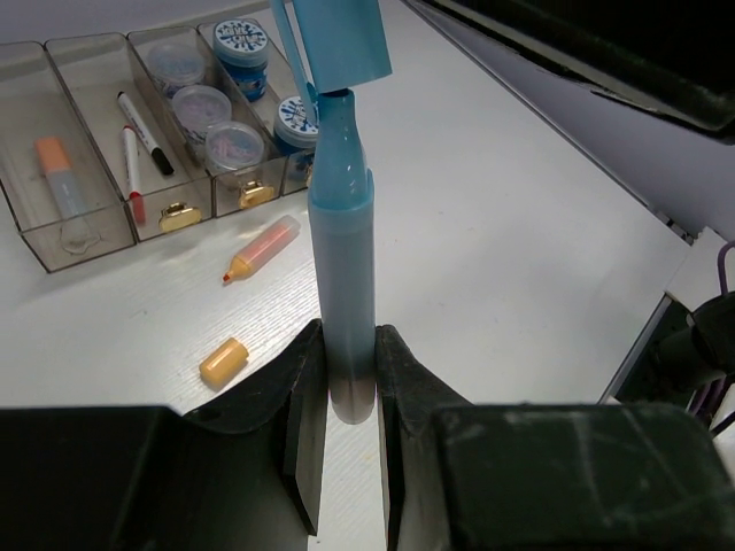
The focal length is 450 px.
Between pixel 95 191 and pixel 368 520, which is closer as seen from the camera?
pixel 368 520

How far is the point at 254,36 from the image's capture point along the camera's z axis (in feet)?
1.71

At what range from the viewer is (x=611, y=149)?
2.407 ft

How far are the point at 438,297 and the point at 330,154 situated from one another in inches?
16.75

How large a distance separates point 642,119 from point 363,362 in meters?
0.75

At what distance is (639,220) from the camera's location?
0.67m

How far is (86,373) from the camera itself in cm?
36.8

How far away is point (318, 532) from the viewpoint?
0.266ft

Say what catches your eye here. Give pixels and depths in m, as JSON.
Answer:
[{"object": "loose orange marker", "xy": [262, 248], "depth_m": 0.456}, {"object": "blue marker", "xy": [341, 253], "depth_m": 0.099}, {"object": "containers", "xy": [90, 239], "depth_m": 0.392}]

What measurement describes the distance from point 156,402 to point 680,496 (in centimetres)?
40.4

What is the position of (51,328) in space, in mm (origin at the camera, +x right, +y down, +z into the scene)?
(-271, 40, 377)

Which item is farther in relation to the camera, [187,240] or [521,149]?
[521,149]

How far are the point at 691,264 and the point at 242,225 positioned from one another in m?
0.63

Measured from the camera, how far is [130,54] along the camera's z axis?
1.604ft

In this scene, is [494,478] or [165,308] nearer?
[494,478]

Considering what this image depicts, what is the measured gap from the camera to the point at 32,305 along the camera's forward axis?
38.2cm

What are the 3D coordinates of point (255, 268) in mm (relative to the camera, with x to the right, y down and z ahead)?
(-116, -14, 450)

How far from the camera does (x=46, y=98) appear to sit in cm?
47.9
